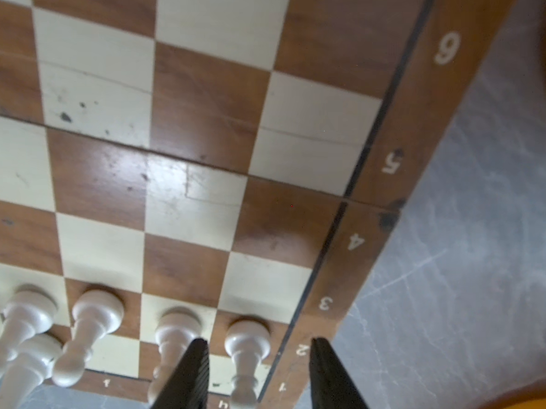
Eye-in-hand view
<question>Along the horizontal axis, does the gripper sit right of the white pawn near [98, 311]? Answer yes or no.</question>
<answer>yes</answer>
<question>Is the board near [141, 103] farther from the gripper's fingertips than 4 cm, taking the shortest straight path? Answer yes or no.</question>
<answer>yes</answer>
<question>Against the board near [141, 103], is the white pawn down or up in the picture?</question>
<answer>down</answer>
